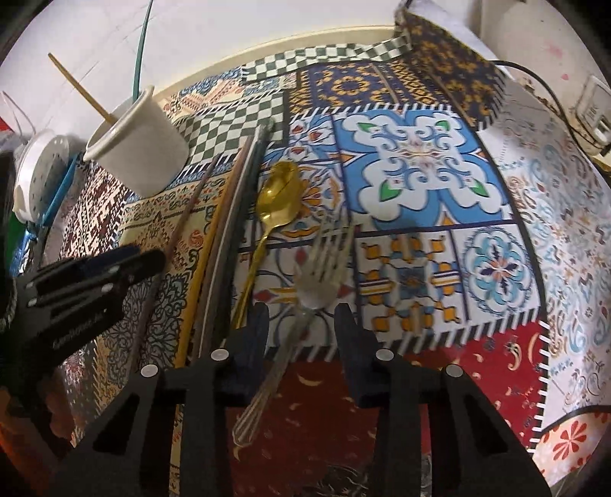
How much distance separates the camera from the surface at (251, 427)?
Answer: About 0.114 meters.
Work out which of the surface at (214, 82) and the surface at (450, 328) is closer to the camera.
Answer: The surface at (450, 328).
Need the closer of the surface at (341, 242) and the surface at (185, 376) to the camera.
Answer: The surface at (185, 376).
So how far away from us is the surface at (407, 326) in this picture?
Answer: About 0.116 meters.
